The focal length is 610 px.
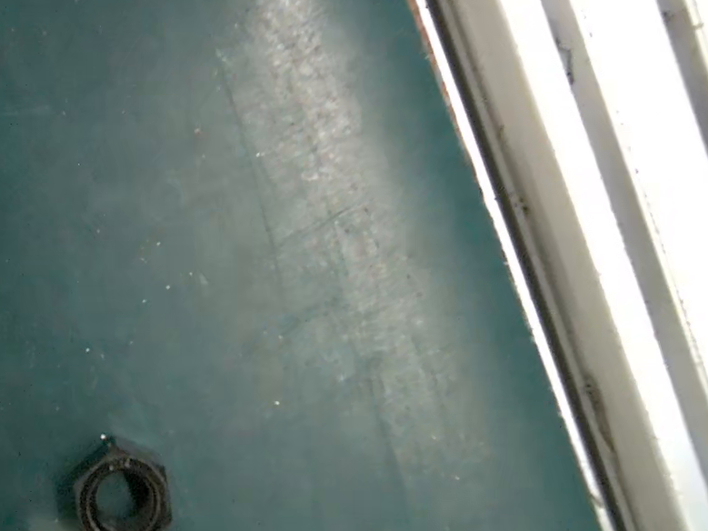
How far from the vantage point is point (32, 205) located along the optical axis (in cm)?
12.6

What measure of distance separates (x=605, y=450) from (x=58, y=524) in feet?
0.463

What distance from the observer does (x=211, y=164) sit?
0.143 m

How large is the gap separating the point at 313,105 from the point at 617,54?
0.266ft

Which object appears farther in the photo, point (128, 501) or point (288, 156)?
point (288, 156)

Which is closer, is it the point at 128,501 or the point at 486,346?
the point at 128,501

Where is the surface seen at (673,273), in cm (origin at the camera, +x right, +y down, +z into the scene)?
(7.7, 0.3, 19.2)

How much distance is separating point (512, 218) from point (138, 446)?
108mm

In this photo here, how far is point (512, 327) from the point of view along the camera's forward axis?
0.570ft

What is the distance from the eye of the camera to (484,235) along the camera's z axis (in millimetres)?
172

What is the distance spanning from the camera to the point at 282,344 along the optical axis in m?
0.148

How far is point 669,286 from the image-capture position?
0.631 ft

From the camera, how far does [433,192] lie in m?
0.166

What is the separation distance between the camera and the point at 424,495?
162mm

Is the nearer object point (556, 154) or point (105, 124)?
point (105, 124)

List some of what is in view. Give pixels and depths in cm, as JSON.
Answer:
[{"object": "black nut", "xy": [123, 496], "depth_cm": 12.9}]

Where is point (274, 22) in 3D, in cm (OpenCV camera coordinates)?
(-2.0, -5.4, 15.1)

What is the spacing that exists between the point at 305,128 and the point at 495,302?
0.063 metres
